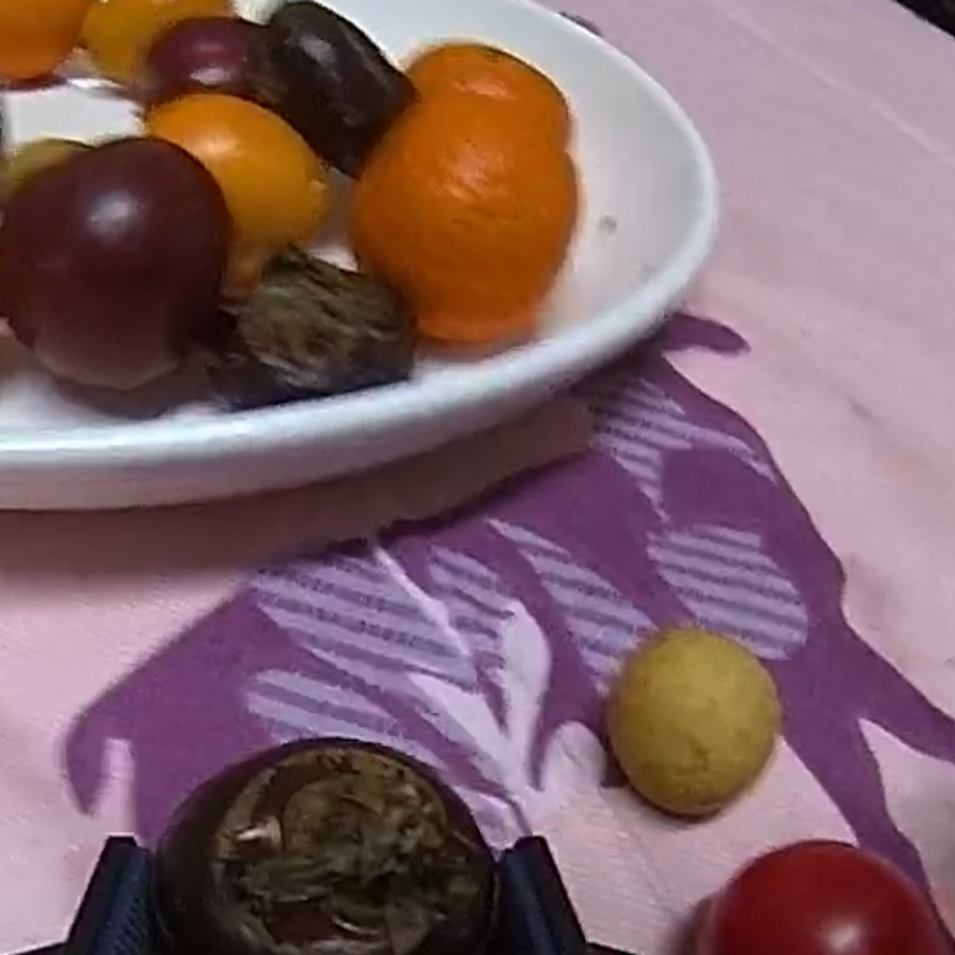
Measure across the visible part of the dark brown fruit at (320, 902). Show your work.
Real span ~ 3.6 cm
Endpoints: (158, 912), (495, 893)
Apparent span = sqrt((495 - 158)**2 + (912 - 893)**2) = 338 px
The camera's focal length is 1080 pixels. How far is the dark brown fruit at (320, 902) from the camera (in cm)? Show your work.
Distance = focal length * real span / apparent span = 1080 * 3.6 / 338 = 11.5 cm
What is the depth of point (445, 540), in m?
0.17
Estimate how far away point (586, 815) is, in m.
0.14
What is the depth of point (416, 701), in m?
0.15
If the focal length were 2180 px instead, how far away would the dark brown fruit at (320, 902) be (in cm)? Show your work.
Distance = focal length * real span / apparent span = 2180 * 3.6 / 338 = 23.2 cm
